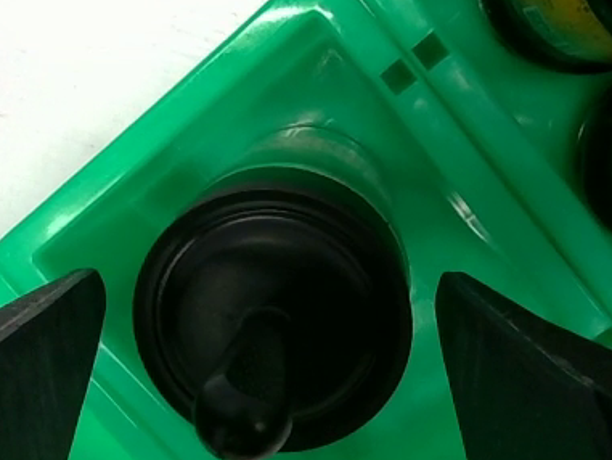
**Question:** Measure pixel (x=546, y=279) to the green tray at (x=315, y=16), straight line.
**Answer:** 3.5 inches

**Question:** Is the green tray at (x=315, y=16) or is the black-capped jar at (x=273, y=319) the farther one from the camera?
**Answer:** The green tray

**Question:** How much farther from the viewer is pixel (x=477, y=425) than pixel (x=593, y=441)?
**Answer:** 1.8 inches

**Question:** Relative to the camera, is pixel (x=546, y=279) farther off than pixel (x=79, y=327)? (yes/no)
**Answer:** Yes

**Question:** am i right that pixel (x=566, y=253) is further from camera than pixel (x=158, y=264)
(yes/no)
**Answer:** Yes

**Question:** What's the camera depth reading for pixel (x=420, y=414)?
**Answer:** 10.1 inches

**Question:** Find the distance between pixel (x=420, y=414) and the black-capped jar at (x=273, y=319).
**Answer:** 6.1 inches

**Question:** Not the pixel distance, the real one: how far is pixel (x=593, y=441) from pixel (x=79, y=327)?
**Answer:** 4.1 inches

